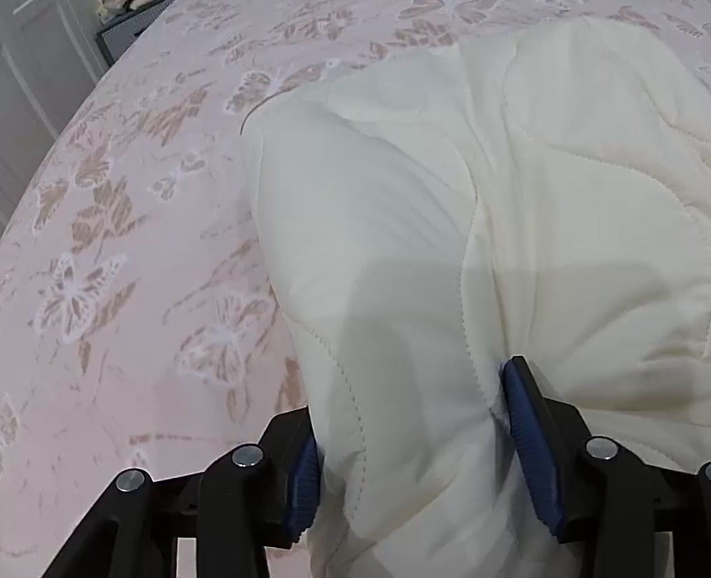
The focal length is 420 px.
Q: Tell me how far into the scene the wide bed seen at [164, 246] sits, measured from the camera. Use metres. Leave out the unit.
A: 0.318
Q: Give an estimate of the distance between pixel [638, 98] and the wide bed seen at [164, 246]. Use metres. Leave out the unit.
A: 0.335
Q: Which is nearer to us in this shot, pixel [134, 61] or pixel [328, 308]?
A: pixel [328, 308]
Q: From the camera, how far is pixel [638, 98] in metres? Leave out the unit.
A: 0.126
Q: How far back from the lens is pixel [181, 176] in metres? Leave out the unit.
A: 0.367
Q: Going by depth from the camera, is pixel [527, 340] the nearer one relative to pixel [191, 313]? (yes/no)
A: Yes
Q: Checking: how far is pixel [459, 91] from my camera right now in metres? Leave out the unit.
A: 0.159
